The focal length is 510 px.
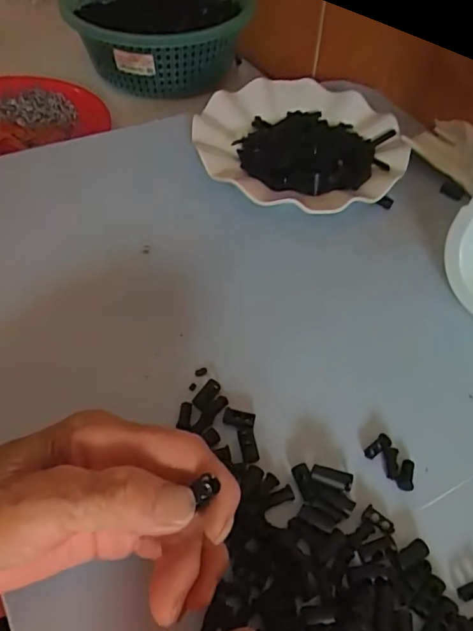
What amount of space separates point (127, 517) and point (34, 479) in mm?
36

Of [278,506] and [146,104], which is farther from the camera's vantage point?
[146,104]

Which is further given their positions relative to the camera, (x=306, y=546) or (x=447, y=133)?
(x=447, y=133)

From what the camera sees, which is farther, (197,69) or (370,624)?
(197,69)

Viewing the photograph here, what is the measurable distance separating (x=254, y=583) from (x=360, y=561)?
53 mm

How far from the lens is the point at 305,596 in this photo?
0.236 m

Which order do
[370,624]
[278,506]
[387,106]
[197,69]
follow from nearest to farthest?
[370,624], [278,506], [387,106], [197,69]

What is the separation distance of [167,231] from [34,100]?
328 mm

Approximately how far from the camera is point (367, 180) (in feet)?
1.327

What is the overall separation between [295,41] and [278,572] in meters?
0.648

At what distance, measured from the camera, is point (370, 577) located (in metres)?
0.239

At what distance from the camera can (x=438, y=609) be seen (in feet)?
0.752

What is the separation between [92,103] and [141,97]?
0.199ft

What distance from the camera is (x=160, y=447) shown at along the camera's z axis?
7.89 inches

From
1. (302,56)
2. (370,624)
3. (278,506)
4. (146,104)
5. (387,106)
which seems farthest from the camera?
(302,56)

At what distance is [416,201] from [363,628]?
0.318 m

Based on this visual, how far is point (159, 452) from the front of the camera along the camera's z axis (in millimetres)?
200

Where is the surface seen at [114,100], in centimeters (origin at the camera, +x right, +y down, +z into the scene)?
(-16.6, -29.2, 68.9)

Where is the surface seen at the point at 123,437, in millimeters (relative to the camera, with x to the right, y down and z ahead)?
(-45, 48, 201)

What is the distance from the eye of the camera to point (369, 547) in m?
0.246

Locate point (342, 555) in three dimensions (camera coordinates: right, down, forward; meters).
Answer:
(0.052, 0.116, 0.246)

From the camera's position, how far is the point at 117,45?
0.570 meters

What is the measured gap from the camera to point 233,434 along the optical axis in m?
0.286
